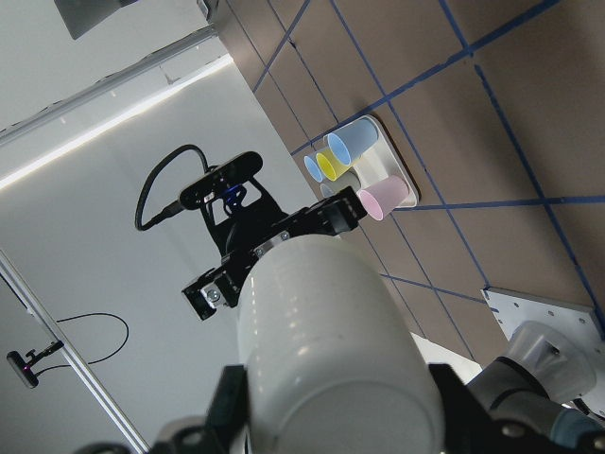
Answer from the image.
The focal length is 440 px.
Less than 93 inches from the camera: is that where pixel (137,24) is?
yes
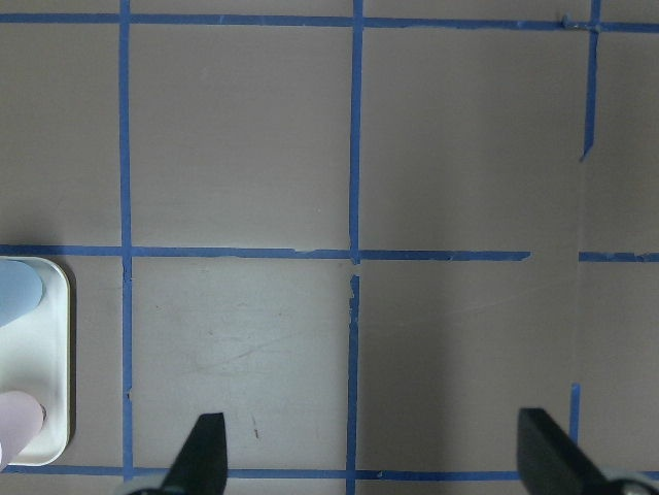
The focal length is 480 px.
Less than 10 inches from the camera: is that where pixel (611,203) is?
no
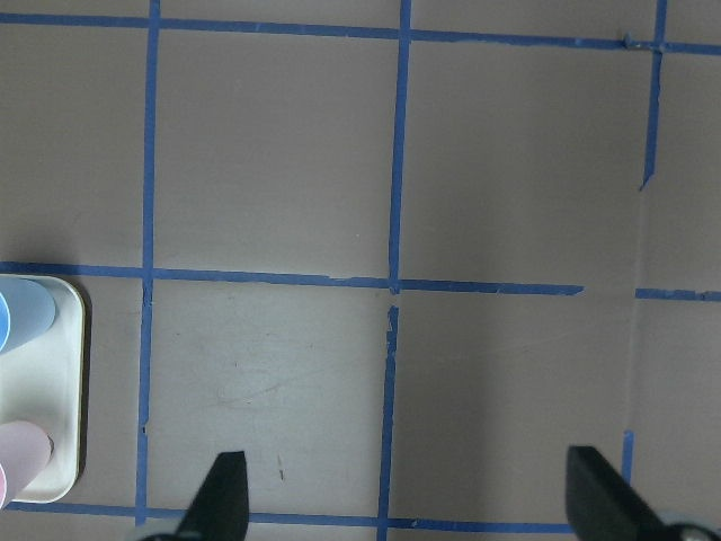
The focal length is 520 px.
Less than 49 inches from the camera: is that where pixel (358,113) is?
yes
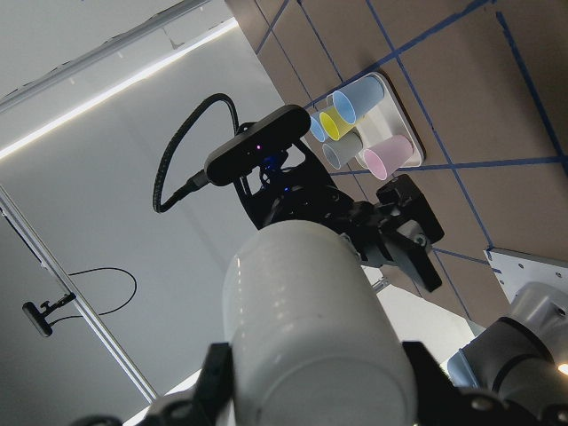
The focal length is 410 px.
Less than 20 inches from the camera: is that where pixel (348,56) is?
no
